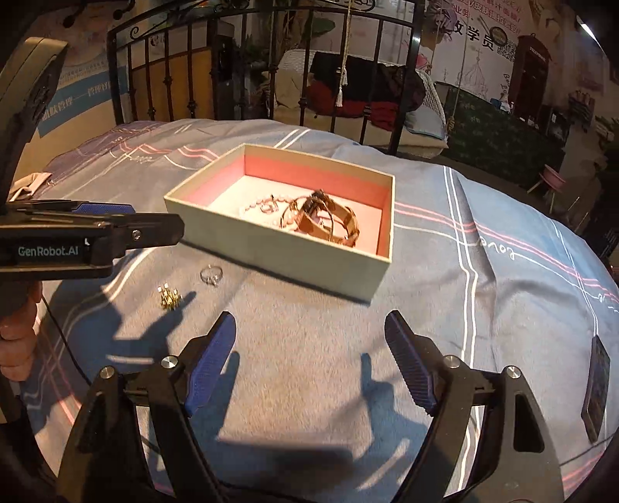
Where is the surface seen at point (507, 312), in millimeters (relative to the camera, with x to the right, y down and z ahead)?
(199, 62, 171)

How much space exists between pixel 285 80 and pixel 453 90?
1508 mm

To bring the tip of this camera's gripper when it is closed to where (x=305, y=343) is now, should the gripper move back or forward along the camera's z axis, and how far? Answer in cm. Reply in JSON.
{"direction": "forward", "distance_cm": 2.2}

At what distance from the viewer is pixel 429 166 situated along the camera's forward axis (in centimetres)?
39.3

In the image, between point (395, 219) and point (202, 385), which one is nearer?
point (202, 385)

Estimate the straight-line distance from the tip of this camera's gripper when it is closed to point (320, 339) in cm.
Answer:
3.5

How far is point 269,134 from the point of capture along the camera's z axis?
0.389 meters

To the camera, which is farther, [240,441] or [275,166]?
[275,166]

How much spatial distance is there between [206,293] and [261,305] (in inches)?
1.75

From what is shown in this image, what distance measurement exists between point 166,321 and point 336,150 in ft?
1.157

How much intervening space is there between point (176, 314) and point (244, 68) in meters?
2.255

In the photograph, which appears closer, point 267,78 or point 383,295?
point 383,295

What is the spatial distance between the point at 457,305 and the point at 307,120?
124.2 cm

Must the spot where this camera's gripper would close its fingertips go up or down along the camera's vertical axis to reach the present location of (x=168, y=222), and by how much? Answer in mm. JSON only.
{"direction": "up", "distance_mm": 52}

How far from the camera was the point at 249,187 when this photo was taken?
11.51 inches

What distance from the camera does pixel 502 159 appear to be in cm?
172.1

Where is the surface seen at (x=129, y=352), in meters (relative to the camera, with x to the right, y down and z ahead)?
(-0.126, 0.072, 0.121)

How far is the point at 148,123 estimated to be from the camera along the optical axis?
56.7cm

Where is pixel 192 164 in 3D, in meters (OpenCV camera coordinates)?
(-0.181, -0.133, 0.321)

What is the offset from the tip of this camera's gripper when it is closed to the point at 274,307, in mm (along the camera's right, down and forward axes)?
(-26, 5, 42)

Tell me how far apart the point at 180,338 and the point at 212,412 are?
5.7 cm

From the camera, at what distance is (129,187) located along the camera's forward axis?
27.0 cm

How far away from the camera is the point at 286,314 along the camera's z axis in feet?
0.549

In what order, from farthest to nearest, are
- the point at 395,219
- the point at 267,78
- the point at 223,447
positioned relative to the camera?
the point at 267,78, the point at 395,219, the point at 223,447

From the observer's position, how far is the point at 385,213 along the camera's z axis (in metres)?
0.238

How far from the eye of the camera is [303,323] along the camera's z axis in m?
0.163

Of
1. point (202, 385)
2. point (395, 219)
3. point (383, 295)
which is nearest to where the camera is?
point (202, 385)
